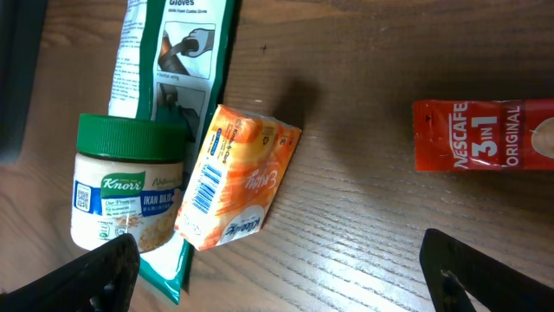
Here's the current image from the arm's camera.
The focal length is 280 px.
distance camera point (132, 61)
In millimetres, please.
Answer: ~240 mm
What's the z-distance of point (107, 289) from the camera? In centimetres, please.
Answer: ~8.3 cm
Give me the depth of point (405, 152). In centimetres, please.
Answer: ~14.2 cm
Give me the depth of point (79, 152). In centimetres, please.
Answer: ~17.1 cm
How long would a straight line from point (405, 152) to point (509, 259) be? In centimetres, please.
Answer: ~6.2 cm
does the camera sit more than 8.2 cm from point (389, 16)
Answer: Yes
